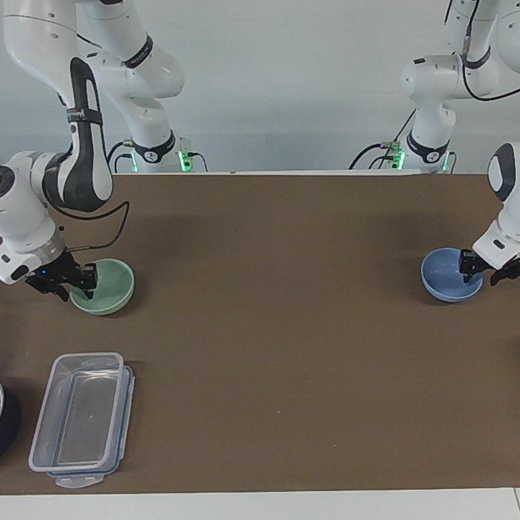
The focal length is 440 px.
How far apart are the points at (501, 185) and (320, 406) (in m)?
0.534
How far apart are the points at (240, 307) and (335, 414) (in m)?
0.311
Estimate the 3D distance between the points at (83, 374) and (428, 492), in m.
0.698
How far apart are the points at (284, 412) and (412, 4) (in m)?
1.375
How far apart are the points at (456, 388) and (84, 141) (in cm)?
84.2
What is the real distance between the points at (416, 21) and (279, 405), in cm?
137.2
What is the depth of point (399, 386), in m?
0.901
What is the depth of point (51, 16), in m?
0.722
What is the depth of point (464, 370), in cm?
92.1
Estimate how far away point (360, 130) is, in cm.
191.1
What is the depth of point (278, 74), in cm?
167.8
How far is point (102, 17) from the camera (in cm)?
93.6
